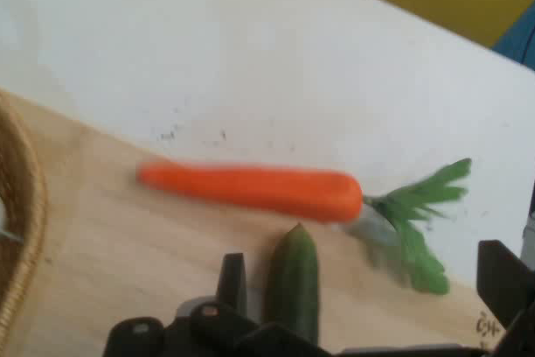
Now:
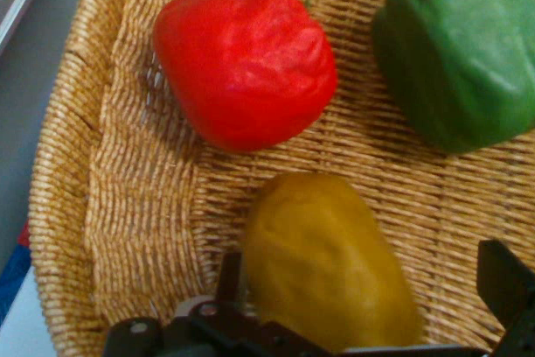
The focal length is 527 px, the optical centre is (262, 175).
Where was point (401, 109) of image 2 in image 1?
out of view
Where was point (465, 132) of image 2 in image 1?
out of view
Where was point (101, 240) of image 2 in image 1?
out of view
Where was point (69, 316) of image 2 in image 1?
out of view
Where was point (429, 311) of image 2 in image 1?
out of view
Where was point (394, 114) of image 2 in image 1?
out of view
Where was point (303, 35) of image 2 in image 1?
out of view
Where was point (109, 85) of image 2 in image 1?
out of view
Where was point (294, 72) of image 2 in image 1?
out of view
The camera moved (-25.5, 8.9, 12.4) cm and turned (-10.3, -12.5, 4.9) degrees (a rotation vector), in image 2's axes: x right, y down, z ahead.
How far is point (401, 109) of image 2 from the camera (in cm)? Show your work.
Same point in image 1: out of view, so can't triangulate
Estimated depth ≈ 25.6 cm
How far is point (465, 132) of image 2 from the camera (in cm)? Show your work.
Same point in image 1: out of view, so can't triangulate
Estimated depth ≈ 21.9 cm
